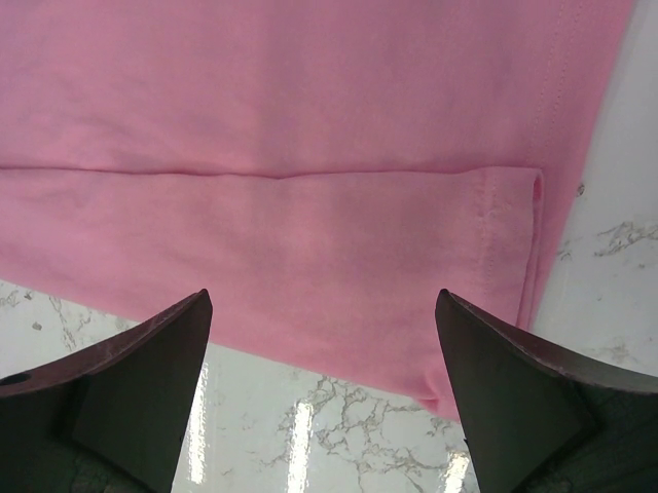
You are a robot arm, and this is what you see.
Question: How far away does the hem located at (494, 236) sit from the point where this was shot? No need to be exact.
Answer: around 18 cm

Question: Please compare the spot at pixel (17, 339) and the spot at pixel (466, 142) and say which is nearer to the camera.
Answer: the spot at pixel (466, 142)

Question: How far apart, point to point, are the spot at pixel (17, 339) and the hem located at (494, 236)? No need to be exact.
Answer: around 37 cm

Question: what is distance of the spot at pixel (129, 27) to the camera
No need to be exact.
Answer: around 22 cm

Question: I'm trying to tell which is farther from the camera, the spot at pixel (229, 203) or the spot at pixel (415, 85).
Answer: the spot at pixel (229, 203)

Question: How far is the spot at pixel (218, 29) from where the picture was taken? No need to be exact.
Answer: around 21 cm

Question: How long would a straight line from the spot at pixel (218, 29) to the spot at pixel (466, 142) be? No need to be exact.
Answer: around 14 cm

